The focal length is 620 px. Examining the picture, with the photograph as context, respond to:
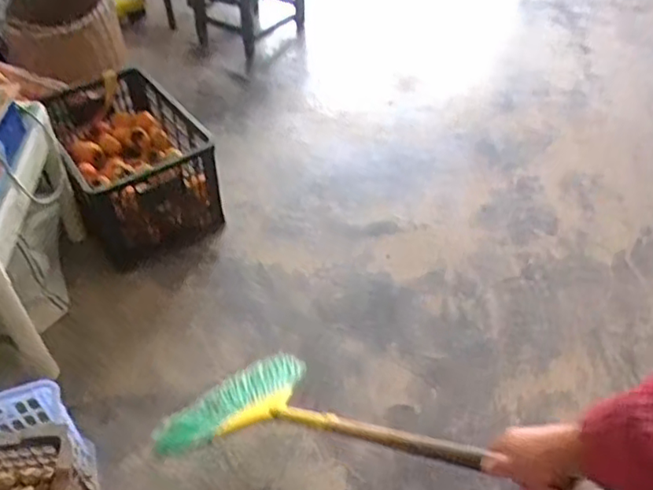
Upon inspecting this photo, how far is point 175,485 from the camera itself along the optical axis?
1.274 meters

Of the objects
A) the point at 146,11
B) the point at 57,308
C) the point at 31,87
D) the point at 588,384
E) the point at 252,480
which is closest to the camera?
the point at 252,480

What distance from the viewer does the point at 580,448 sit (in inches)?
19.85

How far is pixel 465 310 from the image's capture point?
155.4cm

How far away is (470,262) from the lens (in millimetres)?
1710

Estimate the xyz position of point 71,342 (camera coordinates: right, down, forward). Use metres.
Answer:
(-0.610, 0.233, 1.479)

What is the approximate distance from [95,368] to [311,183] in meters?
0.789

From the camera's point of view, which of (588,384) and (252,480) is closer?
(252,480)

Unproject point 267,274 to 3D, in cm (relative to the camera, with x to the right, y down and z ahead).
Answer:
(-15.7, 7.9, 165.0)

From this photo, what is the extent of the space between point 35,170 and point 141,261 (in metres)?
0.339

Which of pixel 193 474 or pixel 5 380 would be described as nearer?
pixel 193 474

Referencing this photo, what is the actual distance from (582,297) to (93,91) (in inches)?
58.81

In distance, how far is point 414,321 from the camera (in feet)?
4.982

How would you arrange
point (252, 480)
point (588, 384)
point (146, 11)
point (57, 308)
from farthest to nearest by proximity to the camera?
point (146, 11), point (57, 308), point (588, 384), point (252, 480)

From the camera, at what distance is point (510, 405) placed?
1.403 metres

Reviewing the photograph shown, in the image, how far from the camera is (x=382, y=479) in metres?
1.266

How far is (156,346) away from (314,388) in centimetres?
38.5

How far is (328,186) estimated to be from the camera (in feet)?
5.999

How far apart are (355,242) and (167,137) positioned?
2.062 ft

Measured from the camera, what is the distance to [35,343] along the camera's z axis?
1.351 meters

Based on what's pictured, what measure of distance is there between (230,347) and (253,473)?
33.9 centimetres

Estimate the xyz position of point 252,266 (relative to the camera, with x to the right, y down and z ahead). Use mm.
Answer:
(-201, 58, 1666)

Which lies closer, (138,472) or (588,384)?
(138,472)
